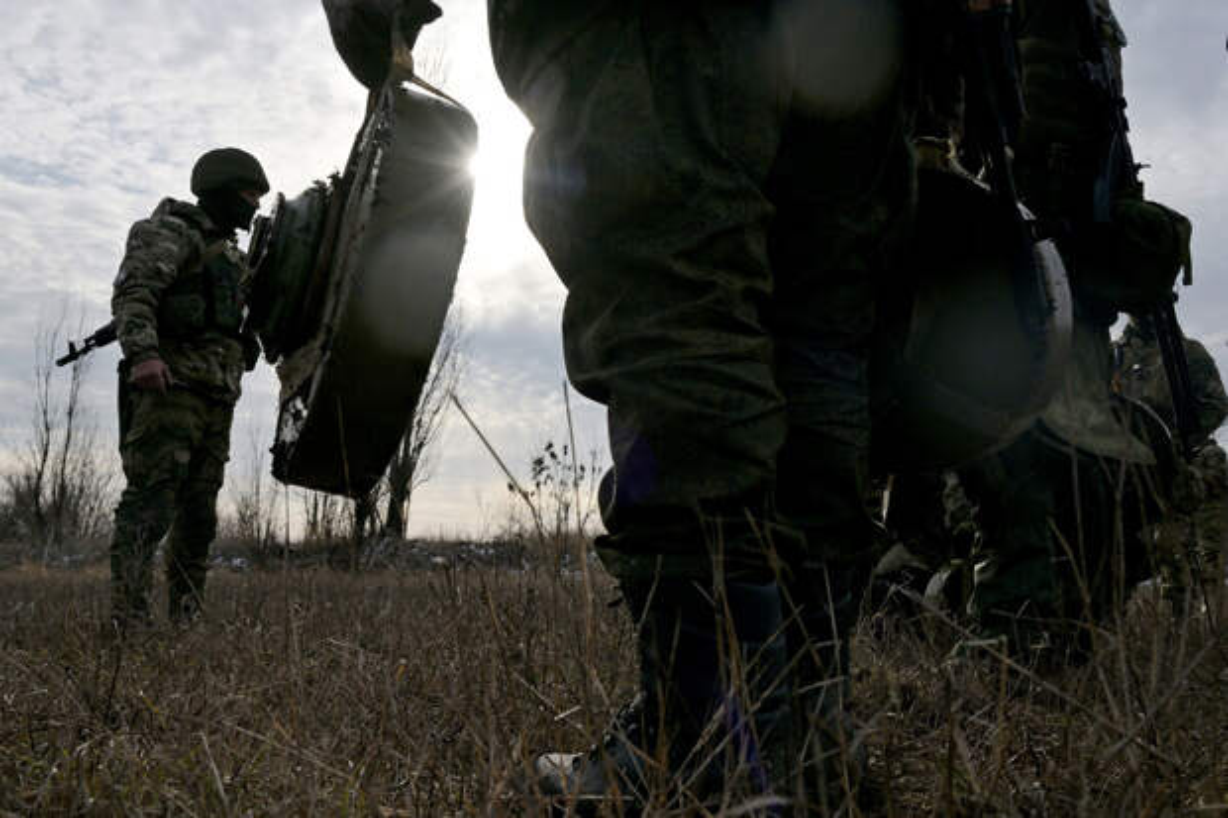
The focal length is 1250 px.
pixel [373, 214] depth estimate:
2.33 metres
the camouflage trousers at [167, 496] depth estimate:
4.49 metres
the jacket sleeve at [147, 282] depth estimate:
4.47 metres
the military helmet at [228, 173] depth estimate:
4.86 metres
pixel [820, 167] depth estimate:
2.16 metres
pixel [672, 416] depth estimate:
1.97 metres
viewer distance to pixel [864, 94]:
2.14 metres
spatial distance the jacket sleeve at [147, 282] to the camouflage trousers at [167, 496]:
0.77 metres
